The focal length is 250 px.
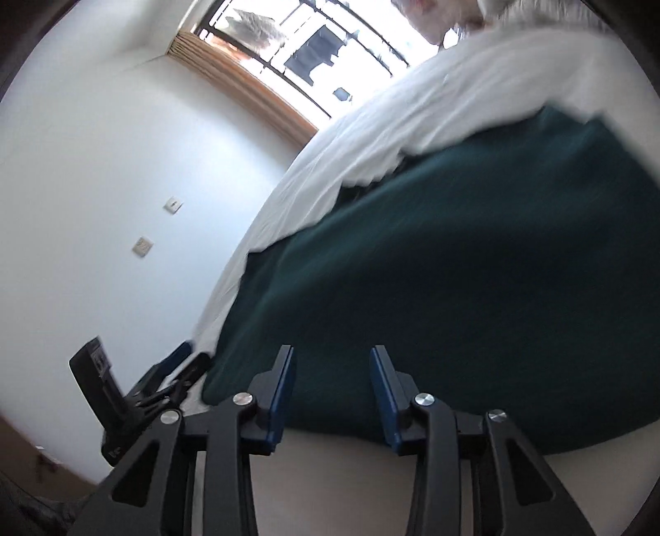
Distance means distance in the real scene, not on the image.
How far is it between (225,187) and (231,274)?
1298 millimetres

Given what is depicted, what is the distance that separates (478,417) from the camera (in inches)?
2.63

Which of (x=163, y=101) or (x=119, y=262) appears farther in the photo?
(x=163, y=101)

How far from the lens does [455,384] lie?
0.335ft

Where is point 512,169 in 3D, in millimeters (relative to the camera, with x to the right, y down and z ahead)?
(122, -79, 125)

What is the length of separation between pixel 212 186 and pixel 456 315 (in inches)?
70.90

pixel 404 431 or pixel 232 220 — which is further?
pixel 232 220

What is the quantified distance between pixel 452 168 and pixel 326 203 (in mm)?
275

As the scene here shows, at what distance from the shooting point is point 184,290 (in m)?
1.280

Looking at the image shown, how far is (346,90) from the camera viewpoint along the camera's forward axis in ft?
6.378

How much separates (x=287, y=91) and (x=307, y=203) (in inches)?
87.09

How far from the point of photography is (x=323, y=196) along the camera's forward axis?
44.6 cm

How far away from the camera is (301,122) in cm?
194.3

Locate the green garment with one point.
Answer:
[454, 268]

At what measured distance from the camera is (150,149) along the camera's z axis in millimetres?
1223

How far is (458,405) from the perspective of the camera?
9.4 centimetres

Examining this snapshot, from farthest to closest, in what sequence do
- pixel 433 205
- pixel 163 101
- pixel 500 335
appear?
pixel 163 101, pixel 433 205, pixel 500 335

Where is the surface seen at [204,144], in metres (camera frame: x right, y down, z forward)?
(-0.954, -1.073, 1.514)
